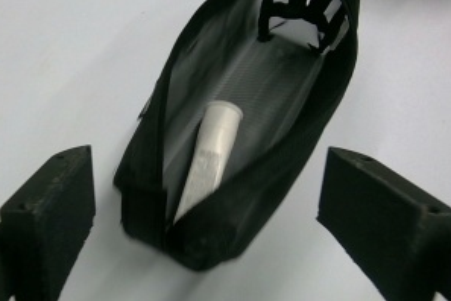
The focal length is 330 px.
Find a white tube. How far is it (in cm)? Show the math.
Location: (208, 157)
Endpoints: (193, 157), (223, 167)
Span in the image = √((223 − 193)² + (167 − 157)²) = 32 px
True span ≈ 2.2 cm
Distance = focal length × true span / span in the image = 330 × 2.2 / 32 = 22.7 cm
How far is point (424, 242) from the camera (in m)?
0.068
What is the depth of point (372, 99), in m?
0.243
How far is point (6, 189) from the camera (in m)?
0.220
